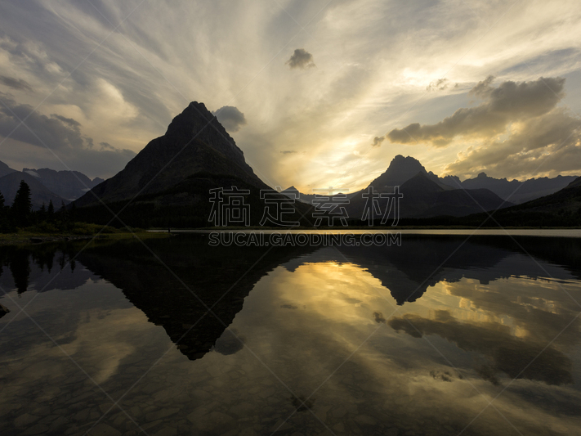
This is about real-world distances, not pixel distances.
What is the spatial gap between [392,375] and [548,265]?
115 feet

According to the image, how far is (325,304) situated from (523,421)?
1130cm

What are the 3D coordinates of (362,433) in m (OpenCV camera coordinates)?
(1.73, 5.15, 6.48)

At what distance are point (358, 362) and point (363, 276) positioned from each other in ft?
53.5

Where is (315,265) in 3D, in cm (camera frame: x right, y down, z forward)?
(308, 581, 3304)

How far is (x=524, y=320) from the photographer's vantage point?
1373 centimetres

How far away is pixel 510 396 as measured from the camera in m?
7.81

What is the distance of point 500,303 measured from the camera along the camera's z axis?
16700 millimetres

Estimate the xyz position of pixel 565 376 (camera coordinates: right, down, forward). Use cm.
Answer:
(918, 530, 869)

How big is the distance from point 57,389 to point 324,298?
13779 millimetres

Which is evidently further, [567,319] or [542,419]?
[567,319]

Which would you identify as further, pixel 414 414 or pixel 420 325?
pixel 420 325

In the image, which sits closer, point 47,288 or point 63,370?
point 63,370

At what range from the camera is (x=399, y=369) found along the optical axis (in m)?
9.47

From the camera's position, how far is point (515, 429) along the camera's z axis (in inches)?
255

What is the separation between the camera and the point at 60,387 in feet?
29.3

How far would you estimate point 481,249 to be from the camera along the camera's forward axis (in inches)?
1905

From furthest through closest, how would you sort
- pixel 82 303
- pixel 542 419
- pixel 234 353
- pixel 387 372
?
pixel 82 303 > pixel 234 353 > pixel 387 372 > pixel 542 419

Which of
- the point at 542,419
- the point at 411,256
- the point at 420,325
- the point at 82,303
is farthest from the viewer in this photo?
the point at 411,256

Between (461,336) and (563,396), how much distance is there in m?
4.44

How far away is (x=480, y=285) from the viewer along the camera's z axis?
69.6ft

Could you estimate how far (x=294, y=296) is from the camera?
1935 cm

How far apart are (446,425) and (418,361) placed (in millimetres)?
3419
